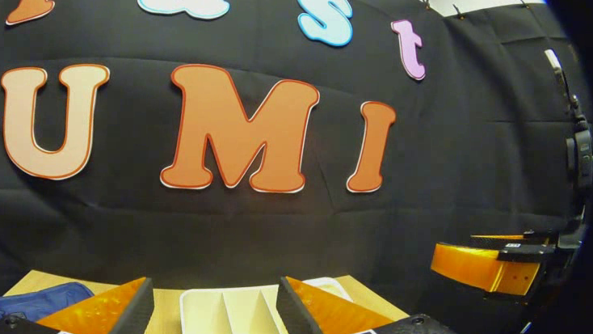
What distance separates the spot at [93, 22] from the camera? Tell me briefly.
Roughly 40.4 centimetres from the viewpoint.
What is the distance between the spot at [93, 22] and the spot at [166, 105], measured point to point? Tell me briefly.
About 34.6 centimetres apart.
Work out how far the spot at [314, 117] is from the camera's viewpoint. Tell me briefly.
Somewhere near 71.2 centimetres.
